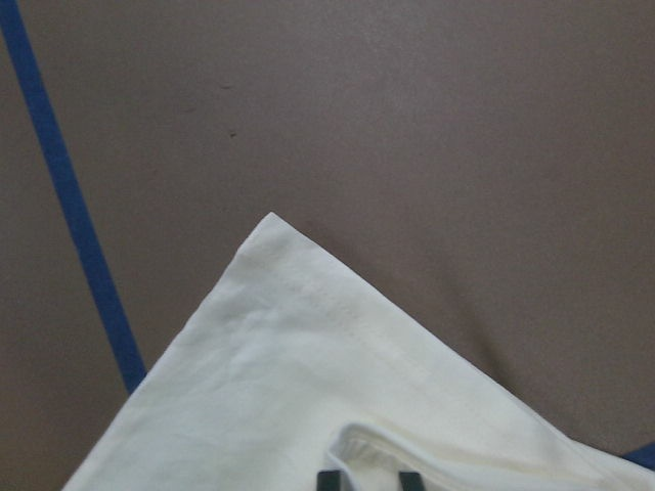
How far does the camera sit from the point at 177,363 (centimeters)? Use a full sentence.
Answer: By my estimate, the point at 177,363 is 19.0 centimeters from the camera.
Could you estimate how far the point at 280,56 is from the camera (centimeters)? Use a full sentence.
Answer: The point at 280,56 is at a depth of 20.5 centimeters.
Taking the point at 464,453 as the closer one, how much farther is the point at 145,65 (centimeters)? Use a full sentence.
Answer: Subtracting the depth of the point at 464,453 from that of the point at 145,65 gives 3.0 centimeters.
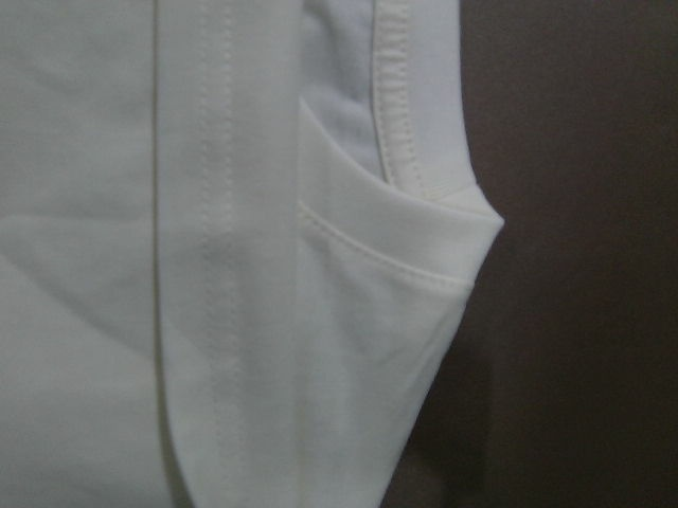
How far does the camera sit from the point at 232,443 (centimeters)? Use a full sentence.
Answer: By my estimate, the point at 232,443 is 13.8 centimeters from the camera.
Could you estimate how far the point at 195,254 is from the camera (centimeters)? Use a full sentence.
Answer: The point at 195,254 is at a depth of 13.4 centimeters.
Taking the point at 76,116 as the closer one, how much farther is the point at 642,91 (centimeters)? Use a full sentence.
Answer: Subtracting the depth of the point at 76,116 from that of the point at 642,91 gives 4.1 centimeters.
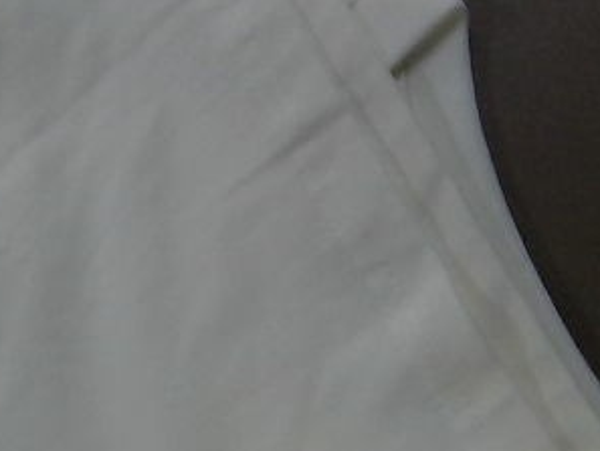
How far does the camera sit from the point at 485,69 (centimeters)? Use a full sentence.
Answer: By my estimate, the point at 485,69 is 24.4 centimeters from the camera.
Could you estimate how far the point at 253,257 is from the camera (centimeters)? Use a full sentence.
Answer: The point at 253,257 is at a depth of 25.8 centimeters.
